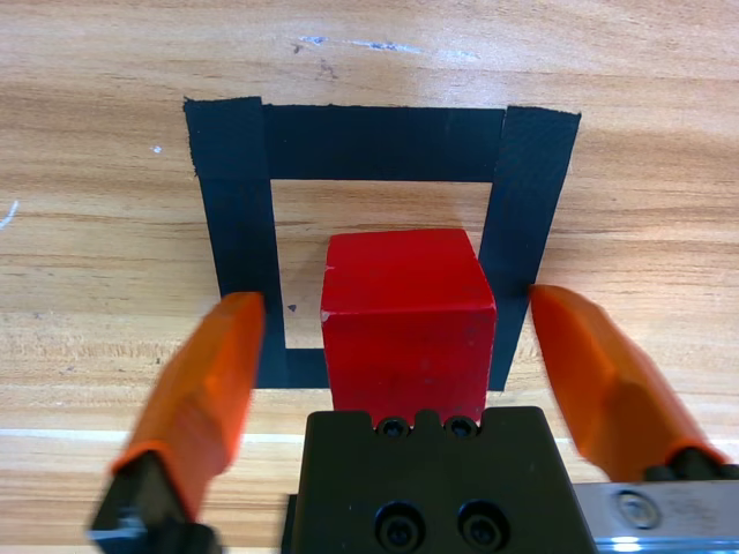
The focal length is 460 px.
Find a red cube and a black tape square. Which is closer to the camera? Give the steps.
Red cube: at (407, 315), depth ≈ 10.1 cm
Black tape square: at (380, 141), depth ≈ 12.1 cm
Compare the depths: 10.1 < 12.1
Closer to the camera: red cube
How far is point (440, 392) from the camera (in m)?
0.11
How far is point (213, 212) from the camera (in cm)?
13.2
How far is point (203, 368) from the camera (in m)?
0.10
